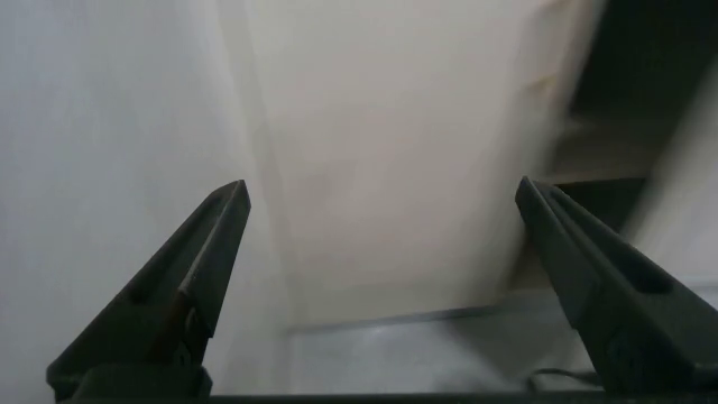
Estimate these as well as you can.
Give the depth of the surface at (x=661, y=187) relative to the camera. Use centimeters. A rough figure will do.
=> 58 centimeters.
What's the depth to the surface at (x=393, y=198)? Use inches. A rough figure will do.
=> 21 inches.
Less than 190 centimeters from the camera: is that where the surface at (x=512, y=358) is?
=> Yes.
